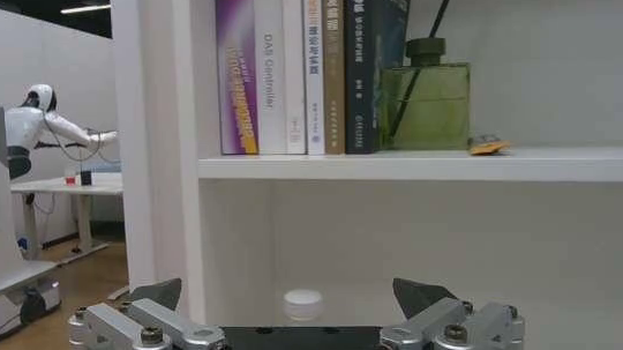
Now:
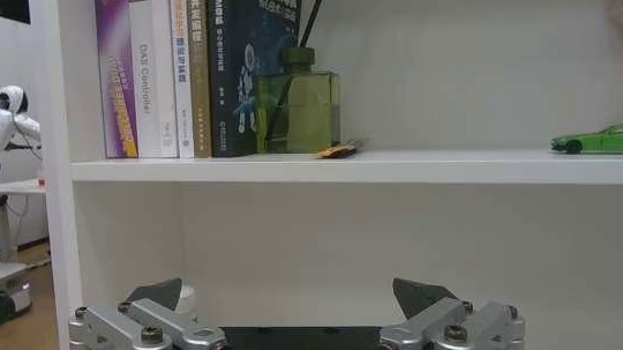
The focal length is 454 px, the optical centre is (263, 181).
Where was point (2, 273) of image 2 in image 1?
[33, 271]
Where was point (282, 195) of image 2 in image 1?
[382, 194]
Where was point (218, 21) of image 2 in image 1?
[358, 8]
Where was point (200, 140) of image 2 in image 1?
[332, 135]
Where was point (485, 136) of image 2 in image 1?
[613, 133]
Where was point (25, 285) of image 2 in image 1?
[55, 284]
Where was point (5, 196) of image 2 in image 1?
[32, 195]
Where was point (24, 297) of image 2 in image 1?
[54, 295]
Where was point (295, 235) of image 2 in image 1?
[396, 235]
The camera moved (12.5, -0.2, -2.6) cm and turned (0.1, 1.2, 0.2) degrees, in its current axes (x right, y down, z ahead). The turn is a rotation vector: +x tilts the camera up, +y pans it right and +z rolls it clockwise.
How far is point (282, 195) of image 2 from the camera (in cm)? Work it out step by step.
Same point in image 1: (382, 194)
Lens distortion: small
Without the rotation = (382, 194) rotated by (-0.1, -1.2, -0.2) degrees = (372, 194)
Parallax in x = 372 − 282 = 90 px
Pixels from centre = 372 − 263 = 109 px
Depth = (focal length × move right − pixels from centre × move ahead) / parallax = (454 × 12.5 − 109 × (-2.6)) / 90 = (5675 − (-283.4)) / 90 = 5958.4 / 90 = 66.2 cm
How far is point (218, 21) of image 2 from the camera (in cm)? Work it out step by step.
Same point in image 1: (358, 8)
Lens distortion: small
Without the rotation = (358, 8) rotated by (-0.1, -1.2, -0.2) degrees = (347, 9)
Parallax in x = 347 − 218 = 129 px
Pixels from centre = 347 − 263 = 84 px
Depth = (focal length × move right − pixels from centre × move ahead) / parallax = (454 × 12.5 − 84 × (-2.6)) / 129 = (5675 − (-218.4)) / 129 = 5893.4 / 129 = 45.7 cm
